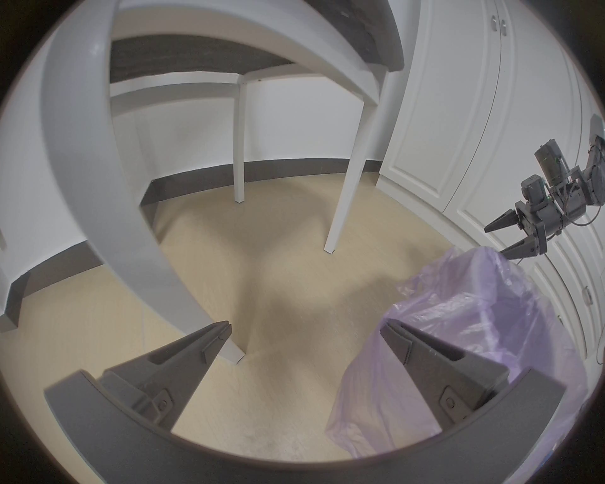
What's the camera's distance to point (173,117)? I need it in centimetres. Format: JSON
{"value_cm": 36.5}

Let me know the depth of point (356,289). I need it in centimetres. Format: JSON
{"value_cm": 37.0}

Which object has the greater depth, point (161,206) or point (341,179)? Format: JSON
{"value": "point (341,179)"}

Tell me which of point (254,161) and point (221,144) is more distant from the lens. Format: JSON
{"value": "point (254,161)"}

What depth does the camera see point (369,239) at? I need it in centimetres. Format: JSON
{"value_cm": 51.6}

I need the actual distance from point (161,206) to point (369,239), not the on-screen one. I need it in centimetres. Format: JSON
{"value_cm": 75.8}

